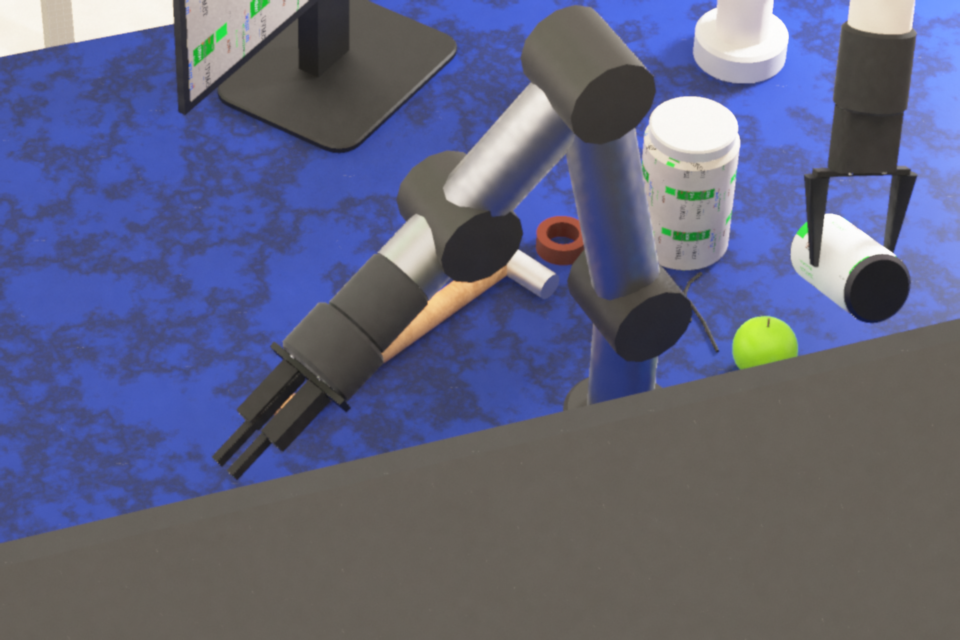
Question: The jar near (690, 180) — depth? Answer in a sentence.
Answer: By my estimate, the jar near (690, 180) is 2.74 m from the camera.

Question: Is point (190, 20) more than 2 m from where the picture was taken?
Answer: Yes

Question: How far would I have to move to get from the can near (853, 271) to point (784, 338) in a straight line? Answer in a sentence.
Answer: The distance separating the can near (853, 271) and point (784, 338) is roughly 0.11 m.

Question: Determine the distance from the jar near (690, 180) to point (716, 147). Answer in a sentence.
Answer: A straight line from the jar near (690, 180) to point (716, 147) would be 0.04 m long.

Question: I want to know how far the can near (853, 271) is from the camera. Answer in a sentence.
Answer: The can near (853, 271) lies at roughly 2.62 m from the camera.

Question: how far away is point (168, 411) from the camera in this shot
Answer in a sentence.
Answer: Relative to the camera, point (168, 411) sits at a depth of 2.67 m.

